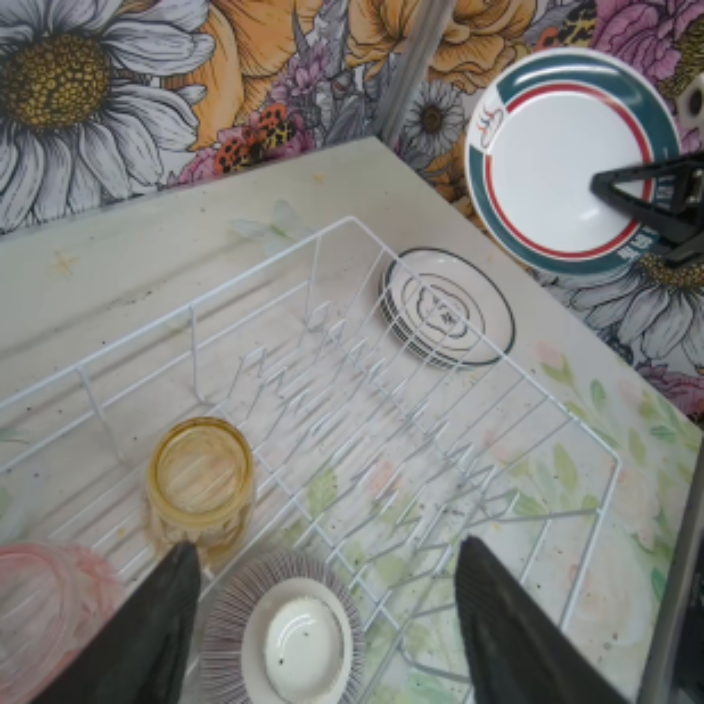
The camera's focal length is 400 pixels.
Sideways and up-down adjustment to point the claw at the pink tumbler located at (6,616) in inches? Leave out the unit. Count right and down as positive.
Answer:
(-5.8, 3.9)
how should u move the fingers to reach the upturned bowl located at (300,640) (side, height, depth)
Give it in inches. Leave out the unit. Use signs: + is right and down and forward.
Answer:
(-0.6, 6.6, 2.9)
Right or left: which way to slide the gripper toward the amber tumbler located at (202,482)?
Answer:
left
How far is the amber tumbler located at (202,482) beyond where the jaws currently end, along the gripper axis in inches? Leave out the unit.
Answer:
4.5
